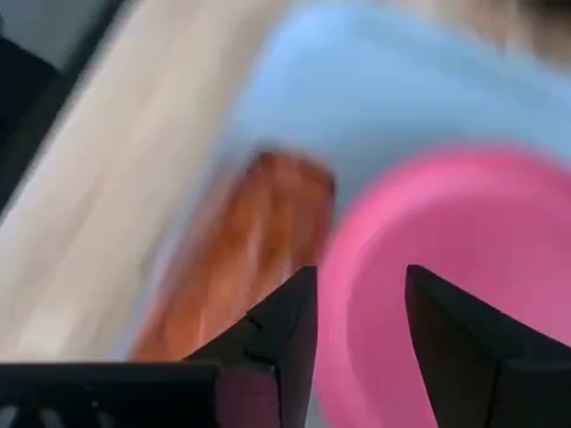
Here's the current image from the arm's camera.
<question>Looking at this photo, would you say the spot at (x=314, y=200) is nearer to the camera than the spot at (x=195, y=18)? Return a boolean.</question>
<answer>true</answer>
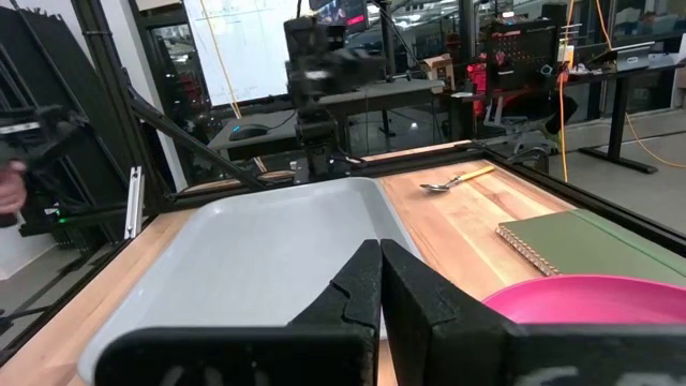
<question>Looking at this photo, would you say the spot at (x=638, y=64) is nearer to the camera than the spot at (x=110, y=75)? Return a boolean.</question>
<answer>false</answer>
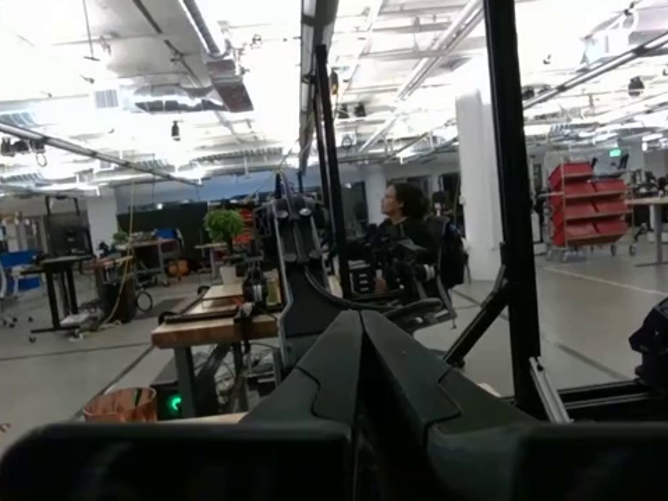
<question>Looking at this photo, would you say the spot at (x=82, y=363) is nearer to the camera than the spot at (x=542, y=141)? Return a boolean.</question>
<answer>true</answer>
